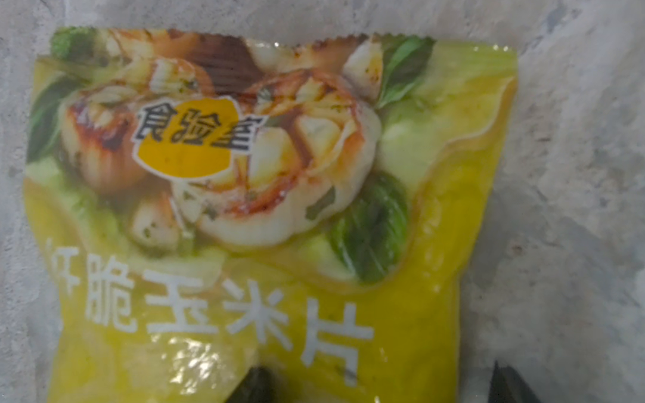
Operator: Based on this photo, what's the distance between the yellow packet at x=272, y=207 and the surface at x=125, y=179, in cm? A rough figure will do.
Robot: 4cm
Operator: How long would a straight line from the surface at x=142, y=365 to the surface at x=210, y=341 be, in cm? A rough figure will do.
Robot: 2cm
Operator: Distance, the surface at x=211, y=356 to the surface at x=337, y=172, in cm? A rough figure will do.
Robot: 5cm
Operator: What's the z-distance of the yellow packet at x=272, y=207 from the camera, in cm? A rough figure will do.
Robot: 8cm
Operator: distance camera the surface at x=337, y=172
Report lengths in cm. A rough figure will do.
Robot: 8cm
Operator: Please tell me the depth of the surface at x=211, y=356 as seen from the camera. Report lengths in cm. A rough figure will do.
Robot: 9cm
